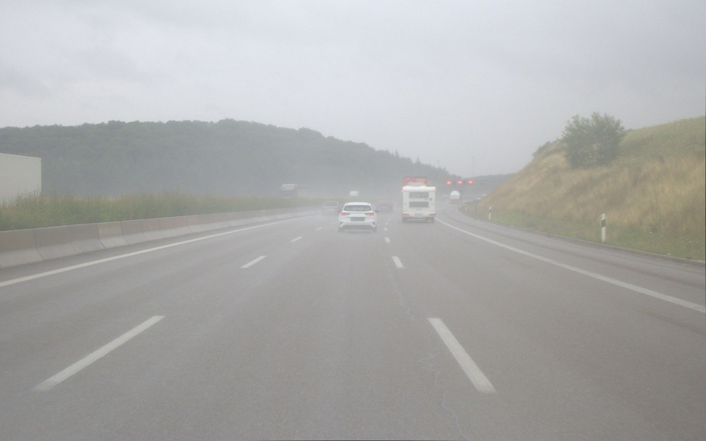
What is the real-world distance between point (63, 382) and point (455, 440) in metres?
3.94

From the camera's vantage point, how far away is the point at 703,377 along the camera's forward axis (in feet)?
35.8

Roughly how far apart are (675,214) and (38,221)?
27.4 meters

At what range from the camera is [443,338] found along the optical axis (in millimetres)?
13857

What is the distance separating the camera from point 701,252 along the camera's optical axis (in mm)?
35765

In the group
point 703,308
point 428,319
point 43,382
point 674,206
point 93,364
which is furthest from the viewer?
point 674,206

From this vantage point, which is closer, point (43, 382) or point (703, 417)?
point (703, 417)

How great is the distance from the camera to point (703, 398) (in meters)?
9.78

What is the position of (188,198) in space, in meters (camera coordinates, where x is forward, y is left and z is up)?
(56.23, 7.25, 0.78)

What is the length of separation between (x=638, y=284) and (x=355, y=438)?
51.5 ft

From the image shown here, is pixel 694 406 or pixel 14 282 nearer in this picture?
pixel 694 406

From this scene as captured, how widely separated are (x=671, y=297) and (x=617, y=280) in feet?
13.9

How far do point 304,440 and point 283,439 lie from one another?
20cm

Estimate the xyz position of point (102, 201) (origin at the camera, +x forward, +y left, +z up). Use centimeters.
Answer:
(3929, 774, 46)

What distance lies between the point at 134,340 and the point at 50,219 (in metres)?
18.5

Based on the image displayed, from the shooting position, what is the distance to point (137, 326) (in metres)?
15.0

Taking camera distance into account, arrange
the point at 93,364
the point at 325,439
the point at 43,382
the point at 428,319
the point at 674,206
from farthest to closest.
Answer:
the point at 674,206, the point at 428,319, the point at 93,364, the point at 43,382, the point at 325,439

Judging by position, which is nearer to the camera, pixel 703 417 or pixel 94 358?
pixel 703 417

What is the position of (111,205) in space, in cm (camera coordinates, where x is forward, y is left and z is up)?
(4008, 760, 33)

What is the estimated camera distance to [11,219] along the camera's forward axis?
1124 inches

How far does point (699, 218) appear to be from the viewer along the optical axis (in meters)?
45.2

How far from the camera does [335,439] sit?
7913mm

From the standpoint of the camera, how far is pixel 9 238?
26.4 m
